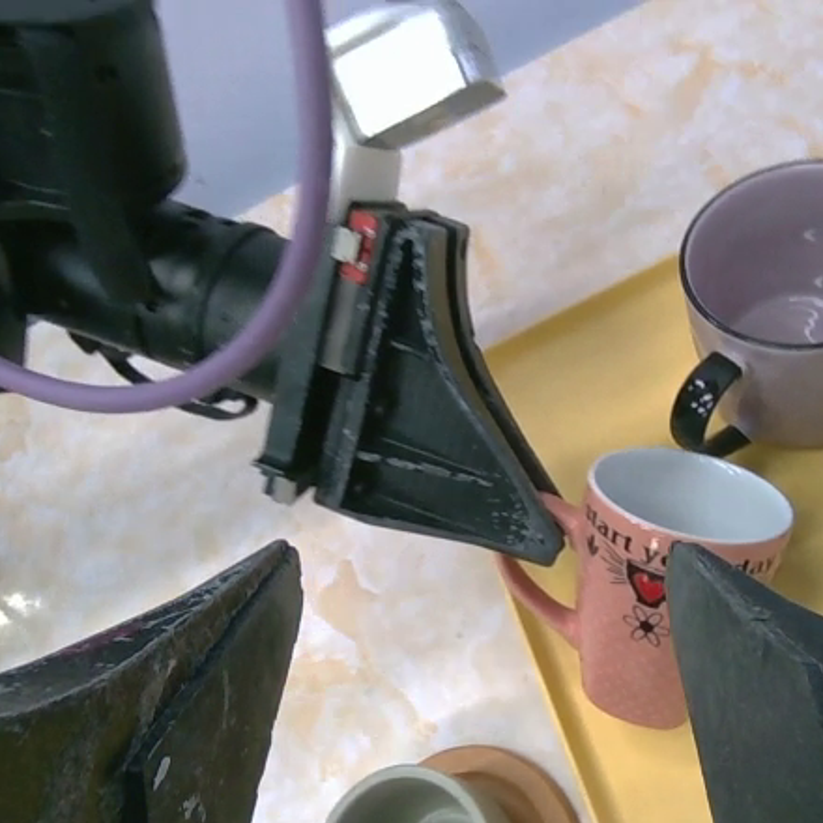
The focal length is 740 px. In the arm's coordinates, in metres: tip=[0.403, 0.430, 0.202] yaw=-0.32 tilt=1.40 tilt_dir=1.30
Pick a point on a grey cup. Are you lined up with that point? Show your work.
Grey cup: pixel (801, 260)
Where the gripper would land, going straight down: (596, 694)
Error right in the picture ≈ 0.102 m
Error up in the picture ≈ 0.175 m
Picture right, in the arm's axes = (cos(yaw), sin(yaw)) = (cos(-0.32), sin(-0.32)) = (0.949, -0.315)
Picture up, in the arm's axes = (-sin(yaw), cos(yaw)) = (0.315, 0.949)
Move = error right × picture right + error up × picture up = 0.102 × (0.949, -0.315) + 0.175 × (0.315, 0.949) = (0.152, 0.134) m
New position = tip + move = (0.403, 0.430) + (0.152, 0.134) = (0.555, 0.564) m
Length of the move = √(0.152² + 0.134²) = 0.203 m
Lined up (within 0.02 m)? 0.203 ≥ 0.02, so no
